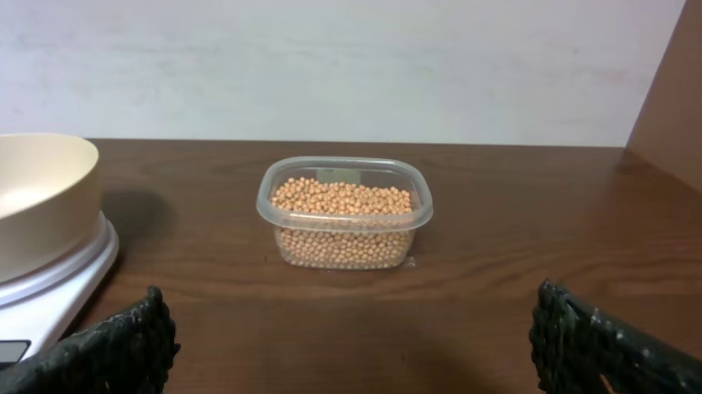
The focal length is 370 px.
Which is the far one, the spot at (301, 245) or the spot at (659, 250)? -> The spot at (659, 250)
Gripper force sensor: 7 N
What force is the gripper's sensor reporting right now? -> The gripper's force sensor reads 7 N.
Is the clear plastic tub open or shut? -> The clear plastic tub is open.
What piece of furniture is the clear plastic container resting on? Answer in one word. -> Table
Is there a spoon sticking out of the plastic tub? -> No, there is no spoon in the tub.
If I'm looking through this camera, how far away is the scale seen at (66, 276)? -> Around 0.287 m
